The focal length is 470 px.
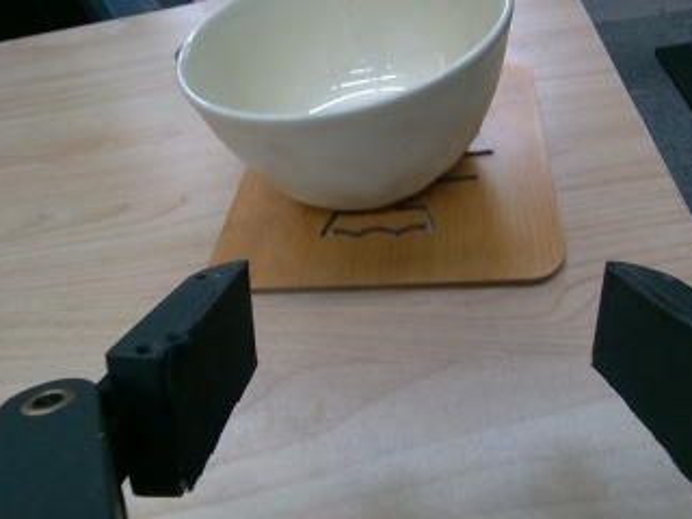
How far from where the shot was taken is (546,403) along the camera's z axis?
135 millimetres

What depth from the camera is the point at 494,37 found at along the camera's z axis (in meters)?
0.14

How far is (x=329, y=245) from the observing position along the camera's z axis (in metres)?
0.19

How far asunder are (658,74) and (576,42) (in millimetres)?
1233

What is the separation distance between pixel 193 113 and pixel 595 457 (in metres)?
0.27

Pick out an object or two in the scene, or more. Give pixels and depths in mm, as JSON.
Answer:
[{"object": "bowl", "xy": [347, 91], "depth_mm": 231}]

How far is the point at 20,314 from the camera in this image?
21.7 centimetres

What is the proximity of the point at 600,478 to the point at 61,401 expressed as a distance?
0.409 feet

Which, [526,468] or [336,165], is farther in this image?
[336,165]

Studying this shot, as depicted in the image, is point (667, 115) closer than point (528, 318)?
No

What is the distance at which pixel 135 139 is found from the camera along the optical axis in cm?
28.9

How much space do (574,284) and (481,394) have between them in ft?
0.17

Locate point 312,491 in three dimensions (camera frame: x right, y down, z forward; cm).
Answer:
(-0.9, 6.8, 13.8)

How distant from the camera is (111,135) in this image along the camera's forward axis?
0.30 metres

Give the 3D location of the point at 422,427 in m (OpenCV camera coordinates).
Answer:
(0.023, 0.051, 0.140)

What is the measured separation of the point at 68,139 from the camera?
0.31 m

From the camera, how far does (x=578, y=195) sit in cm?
17.8

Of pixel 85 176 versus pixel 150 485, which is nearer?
pixel 150 485
